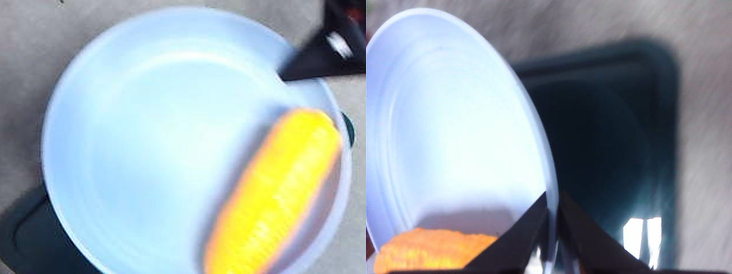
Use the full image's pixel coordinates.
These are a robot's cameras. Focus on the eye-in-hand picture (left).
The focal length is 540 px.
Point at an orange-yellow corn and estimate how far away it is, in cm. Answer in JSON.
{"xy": [274, 199], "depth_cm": 37.0}
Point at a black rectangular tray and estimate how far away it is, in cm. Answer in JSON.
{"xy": [48, 258], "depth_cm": 39.7}
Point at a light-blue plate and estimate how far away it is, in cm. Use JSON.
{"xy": [143, 141], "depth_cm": 40.0}
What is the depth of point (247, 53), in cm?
41.6
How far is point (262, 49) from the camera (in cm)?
40.8
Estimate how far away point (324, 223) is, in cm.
39.2
